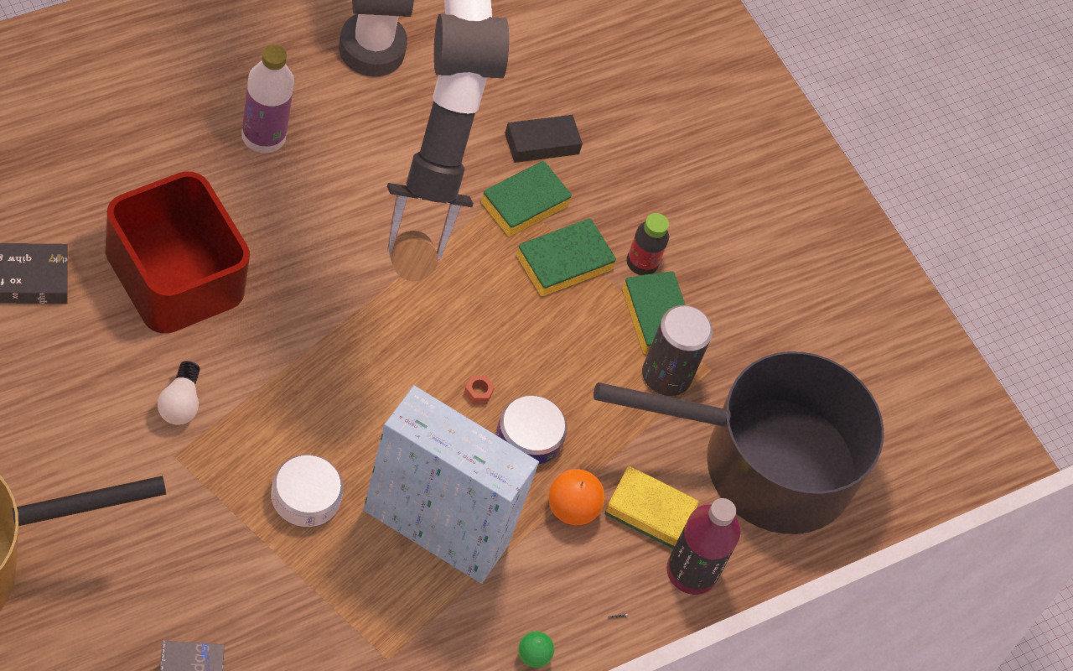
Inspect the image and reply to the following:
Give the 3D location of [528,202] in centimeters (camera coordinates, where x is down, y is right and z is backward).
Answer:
(-17.4, -1.0, -324.9)

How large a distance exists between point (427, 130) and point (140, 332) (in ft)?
1.694

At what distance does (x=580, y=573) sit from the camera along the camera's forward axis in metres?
3.010

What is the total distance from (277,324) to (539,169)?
421mm

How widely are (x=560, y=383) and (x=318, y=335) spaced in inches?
12.30

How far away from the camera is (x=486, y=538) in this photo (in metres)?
2.889

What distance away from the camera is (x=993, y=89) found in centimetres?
444.3

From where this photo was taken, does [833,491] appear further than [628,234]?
No

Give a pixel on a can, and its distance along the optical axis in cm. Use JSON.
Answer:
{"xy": [533, 427], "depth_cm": 306.4}

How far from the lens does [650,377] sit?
3.144 meters

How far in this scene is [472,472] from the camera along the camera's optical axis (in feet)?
9.218

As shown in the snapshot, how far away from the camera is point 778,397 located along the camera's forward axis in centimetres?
317.8

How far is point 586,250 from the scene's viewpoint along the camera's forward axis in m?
3.227

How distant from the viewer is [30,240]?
3120mm

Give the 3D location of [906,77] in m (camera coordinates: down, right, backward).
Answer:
(-0.460, 0.661, -4.422)

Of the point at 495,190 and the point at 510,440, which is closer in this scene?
the point at 510,440

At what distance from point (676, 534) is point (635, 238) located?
1.356ft

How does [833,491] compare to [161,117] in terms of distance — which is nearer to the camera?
[833,491]

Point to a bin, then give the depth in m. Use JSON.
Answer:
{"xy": [176, 252], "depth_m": 3.145}
